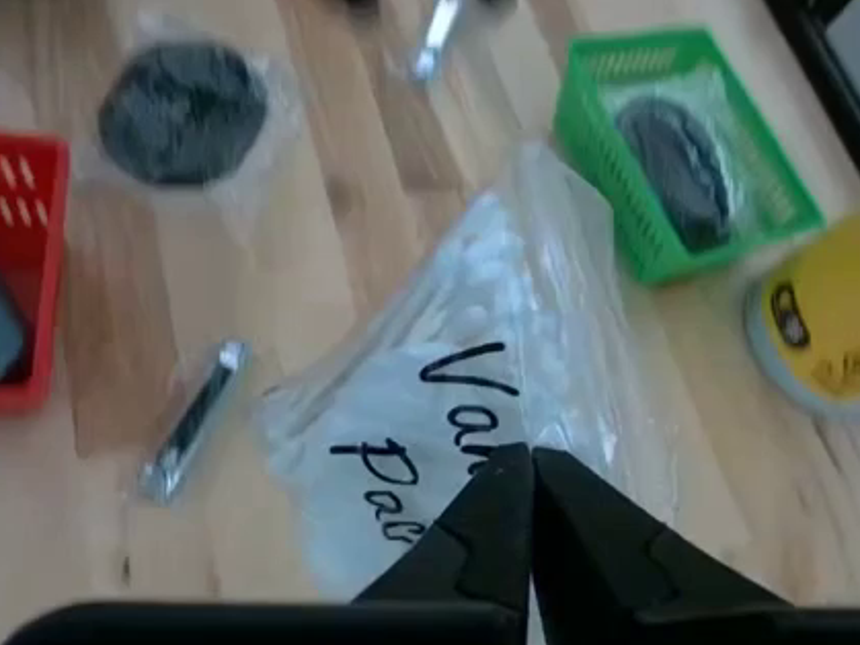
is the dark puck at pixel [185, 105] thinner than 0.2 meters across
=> yep
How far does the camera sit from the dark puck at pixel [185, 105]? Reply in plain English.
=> I'd estimate 0.349 meters.
